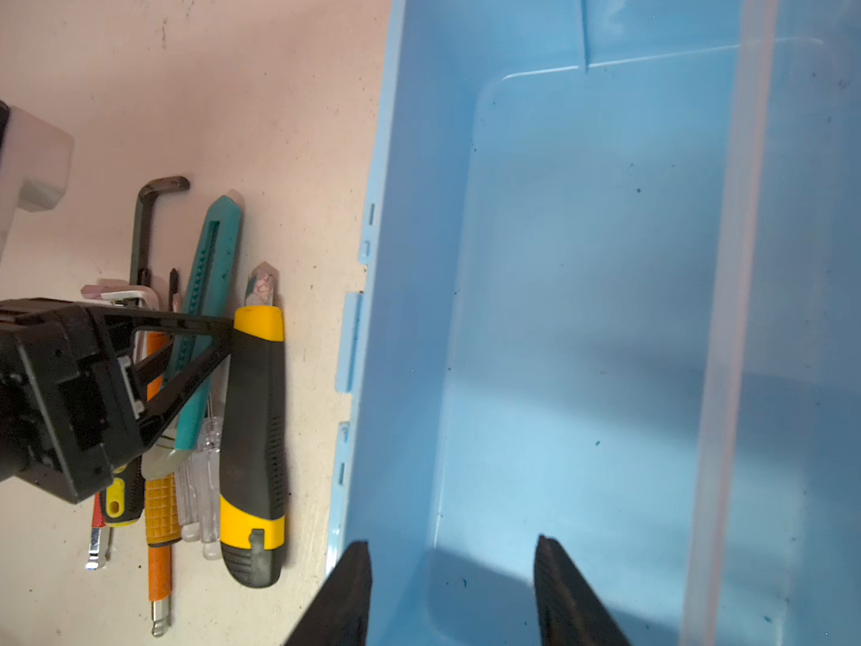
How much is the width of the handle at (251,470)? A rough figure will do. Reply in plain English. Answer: About 3 centimeters, judging by the image.
